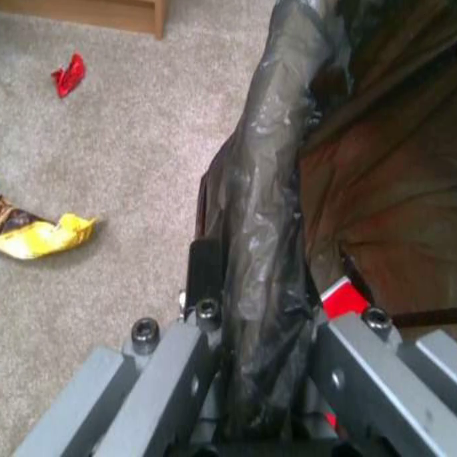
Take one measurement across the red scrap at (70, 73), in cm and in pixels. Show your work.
Real span: about 6.5 cm
Edges: (56, 87), (83, 62)
Apparent span = sqrt((83 - 56)^2 + (87 - 62)^2) = 37 px
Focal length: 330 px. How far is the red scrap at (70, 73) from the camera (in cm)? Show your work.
Distance = focal length * real span / apparent span = 330 * 6.5 / 37 = 58.0 cm
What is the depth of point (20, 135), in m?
0.530
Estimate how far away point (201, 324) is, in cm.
10.3
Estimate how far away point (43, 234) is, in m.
0.390
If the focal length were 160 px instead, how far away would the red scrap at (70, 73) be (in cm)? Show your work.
Distance = focal length * real span / apparent span = 160 * 6.5 / 37 = 28.1 cm
